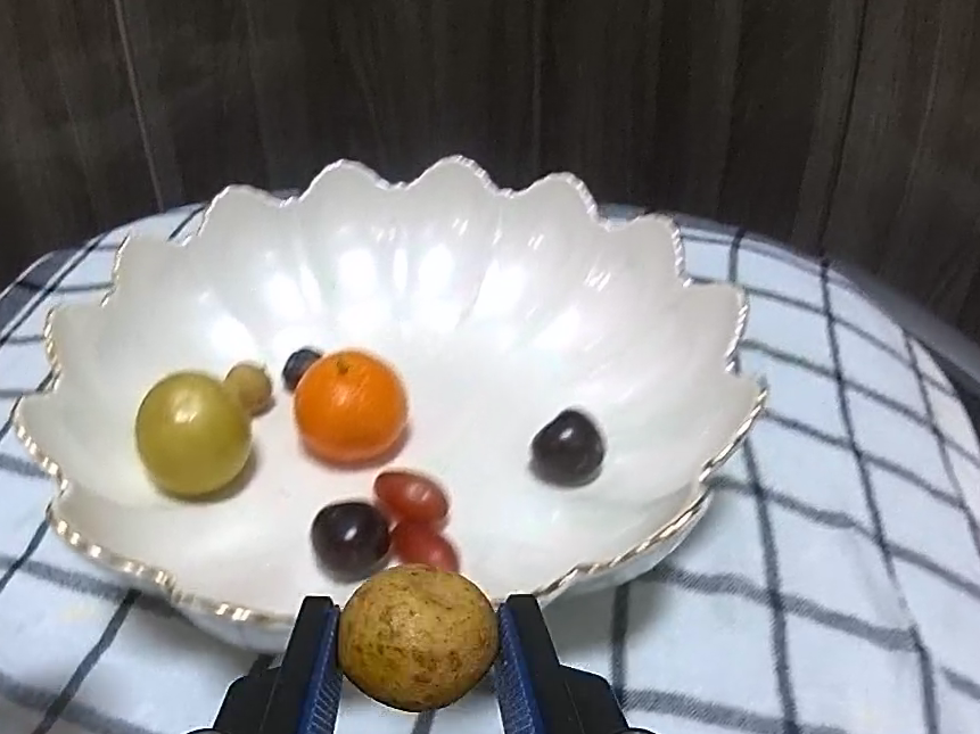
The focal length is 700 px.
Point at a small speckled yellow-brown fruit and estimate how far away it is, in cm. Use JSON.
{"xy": [417, 636], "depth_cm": 10.6}
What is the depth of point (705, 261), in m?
0.39
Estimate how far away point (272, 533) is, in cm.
26.1
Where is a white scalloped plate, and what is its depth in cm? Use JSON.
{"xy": [511, 307], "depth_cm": 34.8}
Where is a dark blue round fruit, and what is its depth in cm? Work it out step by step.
Position in the image: (568, 451)
Opposite edges: (542, 478), (595, 425)
Apparent size = √((595 - 542)² + (478 - 425)²) = 75 px
Real size ≈ 2.9 cm
Distance = focal length × real size / apparent size = 700 × 2.9 / 75 = 27.1 cm
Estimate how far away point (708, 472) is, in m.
0.20
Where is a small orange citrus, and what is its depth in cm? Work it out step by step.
Position in the image: (347, 400)
Opposite edges: (350, 349), (350, 463)
Apparent size = 463 - 349 = 114 px
Real size ≈ 4.5 cm
Distance = focal length × real size / apparent size = 700 × 4.5 / 114 = 27.6 cm
